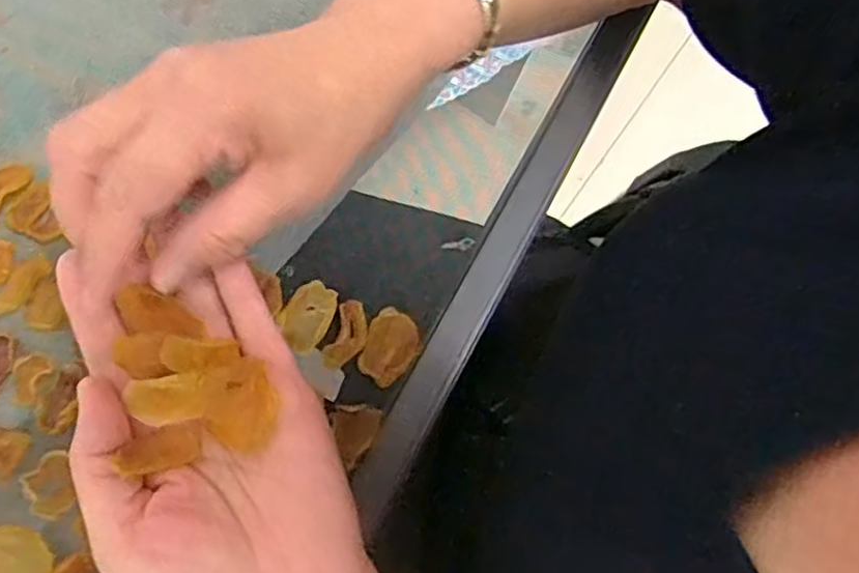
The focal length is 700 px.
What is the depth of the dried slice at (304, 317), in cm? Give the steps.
Edges: (331, 289), (292, 349)
Actual span ≈ 3.4 cm
Span in pixels = √((331 - 292)² + (349 - 289)²) = 72 px
Depth = focal length · actual span / span in pixels = 700 · 3.4 / 72 = 33.1 cm
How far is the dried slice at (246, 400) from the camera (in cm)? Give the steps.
Edges: (261, 362), (213, 442)
Actual span ≈ 3.4 cm
Span in pixels = √((261 - 213)² + (442 - 362)²) = 93 px
Depth = focal length · actual span / span in pixels = 700 · 3.4 / 93 = 25.6 cm
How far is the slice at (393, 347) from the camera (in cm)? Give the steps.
Edges: (408, 315), (369, 378)
Actual span ≈ 3.4 cm
Span in pixels = √((408 - 369)² + (378 - 315)²) = 74 px
Depth = focal length · actual span / span in pixels = 700 · 3.4 / 74 = 32.2 cm
